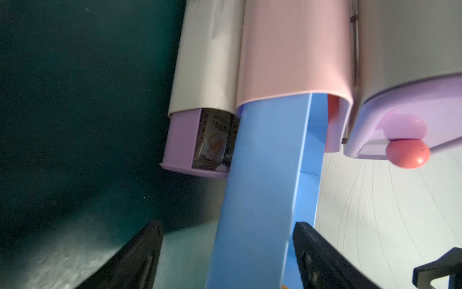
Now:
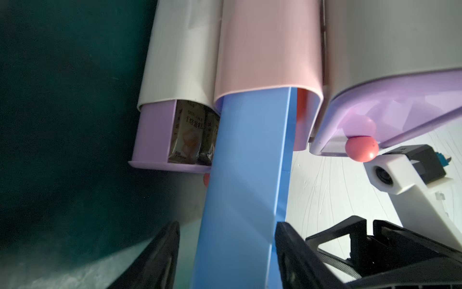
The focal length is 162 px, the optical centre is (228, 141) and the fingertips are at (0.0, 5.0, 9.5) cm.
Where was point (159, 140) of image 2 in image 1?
[185, 145]
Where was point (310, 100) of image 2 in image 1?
[341, 102]
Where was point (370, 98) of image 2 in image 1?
[413, 100]
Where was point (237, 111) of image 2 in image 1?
[256, 118]
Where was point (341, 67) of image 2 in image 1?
[374, 69]
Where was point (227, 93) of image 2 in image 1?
[247, 100]
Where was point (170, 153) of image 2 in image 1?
[195, 156]
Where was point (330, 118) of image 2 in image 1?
[364, 121]
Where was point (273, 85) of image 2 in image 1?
[294, 92]
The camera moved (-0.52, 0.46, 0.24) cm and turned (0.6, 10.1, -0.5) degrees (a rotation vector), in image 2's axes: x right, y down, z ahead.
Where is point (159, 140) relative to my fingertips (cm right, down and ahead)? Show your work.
In image 1: (185, 145)
Lens distortion: small
Corrected for the turn = (185, 145) rotated by (-0.6, -10.1, 0.5) degrees = (153, 146)
Disparity in x = 153 - 159 = -6 px, too small to triangulate
Depth by eye ~ 11.1 cm
Right of the camera = (x - centre x) * depth / focal length = (159 - 228) * 11.1 / 162 = -4.7 cm
Down from the camera = (y - centre y) * depth / focal length = (140 - 141) * 11.1 / 162 = -0.1 cm
Offset = (right, down, depth) - fingertips = (-4.7, -0.1, 11.1) - (0.0, 5.0, 9.5) = (-4.7, -5.1, 1.6) cm
If I closed now, would that point be between the fingertips? no
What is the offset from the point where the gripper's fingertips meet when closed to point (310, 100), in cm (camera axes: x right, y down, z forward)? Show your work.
In image 1: (341, 102)
Lens distortion: small
Corrected for the turn = (341, 102) rotated by (-0.6, -10.1, 0.5) degrees = (303, 108)
Disparity in y = 108 - 100 = 8 px, too small to triangulate
Depth by eye ~ 10.7 cm
Right of the camera ~ 5.4 cm
Down from the camera ~ -2.5 cm
Offset = (right, down, depth) - fingertips = (5.4, -2.5, 10.7) - (0.0, 5.0, 9.5) = (5.4, -7.5, 1.2) cm
If I closed now, would that point be between the fingertips? no
